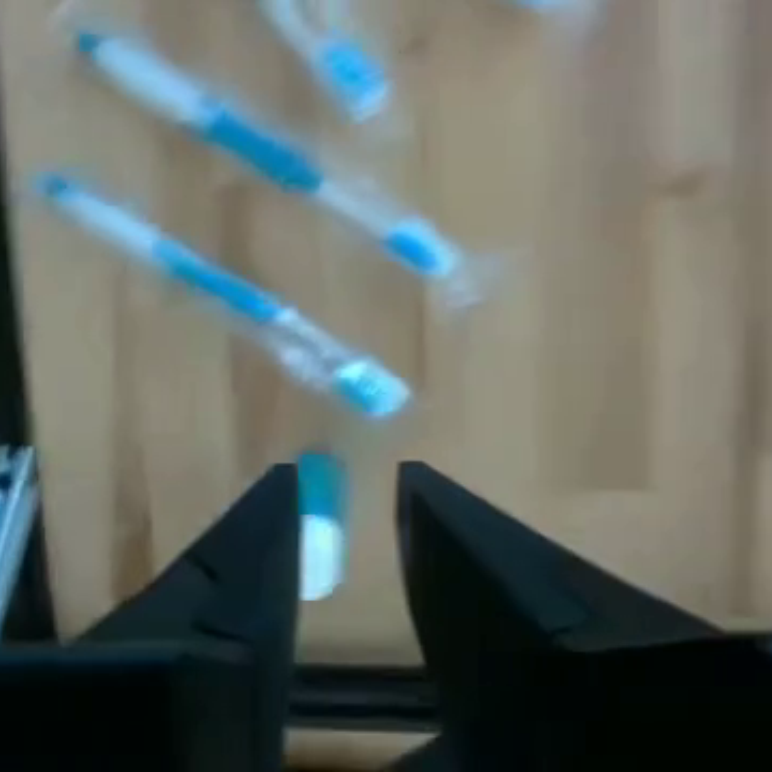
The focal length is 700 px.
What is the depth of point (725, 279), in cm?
27.5
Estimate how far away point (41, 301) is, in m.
0.314
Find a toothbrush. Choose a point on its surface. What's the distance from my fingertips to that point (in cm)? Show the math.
Where the fingertips would meet: at (363, 498), depth ≈ 10.9 cm
Toothbrush: at (337, 372), depth ≈ 30.1 cm
Ahead = object depth - fingertip depth = 30.1 - 10.9 = 19.2 cm
Right of the fingertips ≈ 0.8 cm
Down from the fingertips ≈ -2.2 cm
Total distance = √(ahead² + right² + down²) = √(19.2² + 0.8² + (-2.2)²) = 19.3 cm
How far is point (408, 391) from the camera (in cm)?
29.9
